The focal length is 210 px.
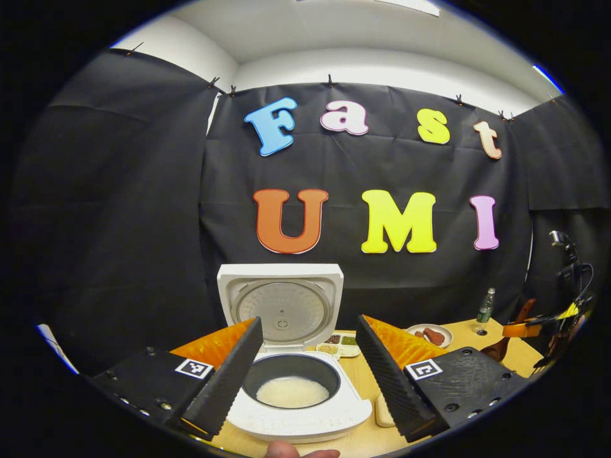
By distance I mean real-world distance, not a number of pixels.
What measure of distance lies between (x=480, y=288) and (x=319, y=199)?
92.1 centimetres

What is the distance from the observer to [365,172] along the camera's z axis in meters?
0.799

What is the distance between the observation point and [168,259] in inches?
25.86

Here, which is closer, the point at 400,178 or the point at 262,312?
the point at 262,312

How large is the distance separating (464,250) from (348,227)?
566mm

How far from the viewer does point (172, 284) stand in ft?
2.150

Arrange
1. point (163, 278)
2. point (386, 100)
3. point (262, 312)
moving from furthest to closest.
1. point (386, 100)
2. point (163, 278)
3. point (262, 312)

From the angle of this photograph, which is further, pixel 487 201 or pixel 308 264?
pixel 487 201

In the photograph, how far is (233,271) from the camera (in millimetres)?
322

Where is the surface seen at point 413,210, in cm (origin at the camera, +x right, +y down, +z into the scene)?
(45.5, -9.2, 77.1)

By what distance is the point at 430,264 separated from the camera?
2.441 ft

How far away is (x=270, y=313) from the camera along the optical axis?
0.360 m

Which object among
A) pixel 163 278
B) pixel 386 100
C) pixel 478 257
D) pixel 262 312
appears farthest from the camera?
pixel 386 100

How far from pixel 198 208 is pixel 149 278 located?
42.0cm

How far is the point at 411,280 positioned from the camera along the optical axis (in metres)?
0.749

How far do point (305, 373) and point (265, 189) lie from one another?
0.764m

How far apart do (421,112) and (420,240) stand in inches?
28.75

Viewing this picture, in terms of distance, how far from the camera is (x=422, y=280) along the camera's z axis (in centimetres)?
74.2

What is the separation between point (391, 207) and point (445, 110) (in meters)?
0.755

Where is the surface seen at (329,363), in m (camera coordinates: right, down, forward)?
(0.046, 0.326, 0.342)

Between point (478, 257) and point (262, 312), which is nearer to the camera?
point (262, 312)

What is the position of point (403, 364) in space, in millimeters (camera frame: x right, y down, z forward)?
(47, 76, 70)

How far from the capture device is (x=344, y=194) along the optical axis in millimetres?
808
